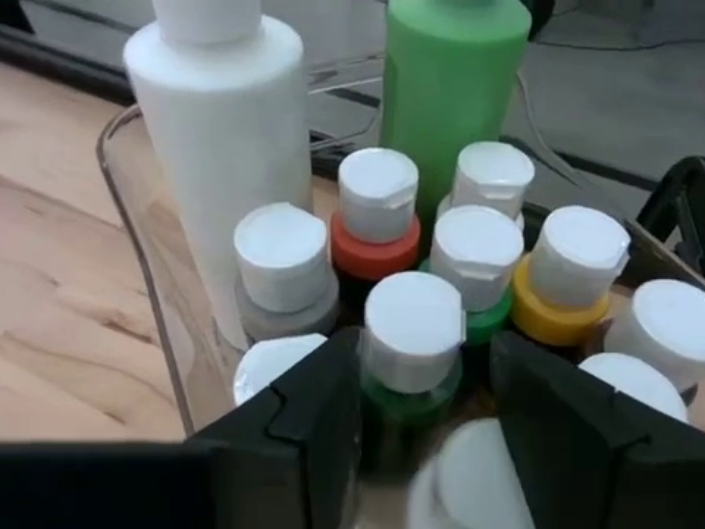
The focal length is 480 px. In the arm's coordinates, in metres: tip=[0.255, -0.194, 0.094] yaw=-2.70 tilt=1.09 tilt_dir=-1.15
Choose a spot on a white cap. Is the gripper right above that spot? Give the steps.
White cap: at (674, 328)
Where the gripper would land: (430, 348)
Gap right in the image ≈ 0.067 m
Gap up in the image ≈ 0.013 m
Image right, in the arm's axes = (cos(yaw), sin(yaw)) = (cos(-2.70), sin(-2.70)) = (-0.904, -0.427)
Image up, in the arm's axes = (-sin(yaw), cos(yaw)) = (0.427, -0.904)
Move = gap right × image right + gap up × image up = 0.067 × (-0.904, -0.427) + 0.013 × (0.427, -0.904) = (-0.055, -0.040) m
New position = tip + move = (0.255, -0.194) + (-0.055, -0.040) = (0.200, -0.234) m
Distance to move = √((-0.055)² + (-0.040)²) = 0.068 m
Lined up (within 0.02 m)? 0.068 ≥ 0.02, so no
